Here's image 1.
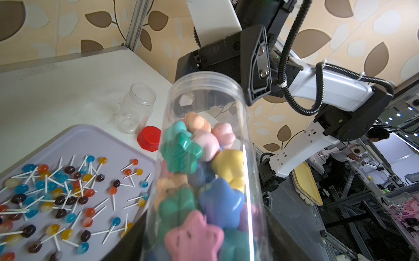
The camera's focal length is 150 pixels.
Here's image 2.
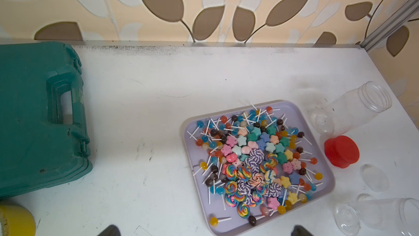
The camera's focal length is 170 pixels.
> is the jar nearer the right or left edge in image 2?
right
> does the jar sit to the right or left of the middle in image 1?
left
